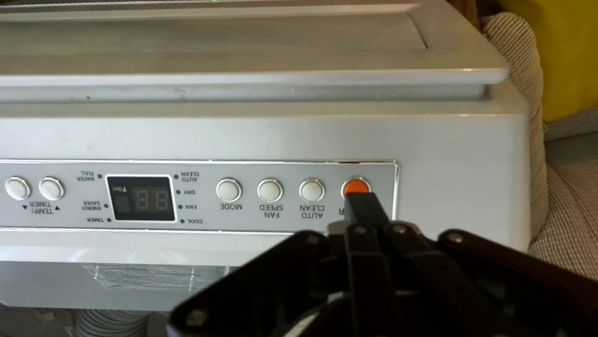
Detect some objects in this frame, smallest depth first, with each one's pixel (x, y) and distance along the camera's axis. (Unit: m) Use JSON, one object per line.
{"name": "yellow cushion", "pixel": [566, 32], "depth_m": 0.423}
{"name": "beige sofa", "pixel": [564, 152], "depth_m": 0.583}

